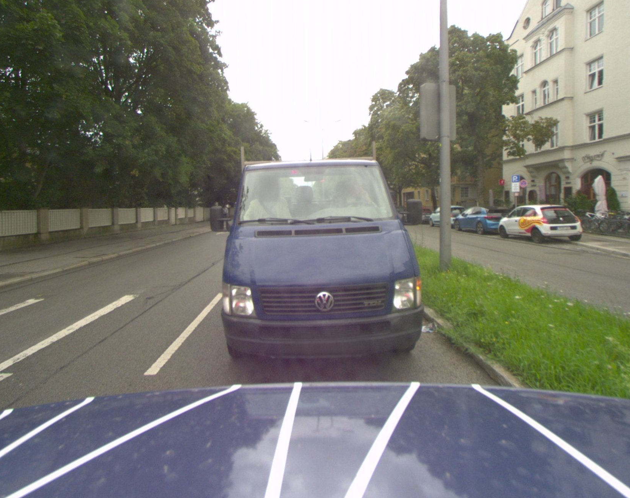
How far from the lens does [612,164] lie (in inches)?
876

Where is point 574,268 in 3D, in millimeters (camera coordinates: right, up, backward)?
(6694, -449, -9518)

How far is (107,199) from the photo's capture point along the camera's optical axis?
18608 millimetres

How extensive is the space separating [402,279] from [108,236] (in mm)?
19364

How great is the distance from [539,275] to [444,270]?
12.8 feet

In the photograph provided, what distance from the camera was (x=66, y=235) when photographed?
14.9 metres

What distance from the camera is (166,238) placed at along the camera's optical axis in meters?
18.7

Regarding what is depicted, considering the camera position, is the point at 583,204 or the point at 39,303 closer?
the point at 39,303

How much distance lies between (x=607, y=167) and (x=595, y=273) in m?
18.9

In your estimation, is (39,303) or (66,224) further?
(66,224)

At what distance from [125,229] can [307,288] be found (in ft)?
67.8

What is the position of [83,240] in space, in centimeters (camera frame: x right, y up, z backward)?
(-1112, 42, -1602)

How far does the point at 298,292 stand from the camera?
2.89 m

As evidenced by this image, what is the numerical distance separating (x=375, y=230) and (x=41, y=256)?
1289 centimetres

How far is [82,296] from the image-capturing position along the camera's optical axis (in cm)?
689

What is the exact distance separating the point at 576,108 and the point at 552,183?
18.9 ft

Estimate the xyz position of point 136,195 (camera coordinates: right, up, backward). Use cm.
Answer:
(-1150, 344, -2134)

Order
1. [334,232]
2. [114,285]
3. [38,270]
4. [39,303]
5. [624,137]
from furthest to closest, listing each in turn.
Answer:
[624,137], [38,270], [114,285], [39,303], [334,232]

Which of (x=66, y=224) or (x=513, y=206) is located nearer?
(x=66, y=224)

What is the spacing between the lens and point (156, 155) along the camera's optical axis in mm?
13885

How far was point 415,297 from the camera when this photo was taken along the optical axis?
9.91 ft

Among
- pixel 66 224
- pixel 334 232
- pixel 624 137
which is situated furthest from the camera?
pixel 624 137

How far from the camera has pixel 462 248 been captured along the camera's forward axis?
1349cm
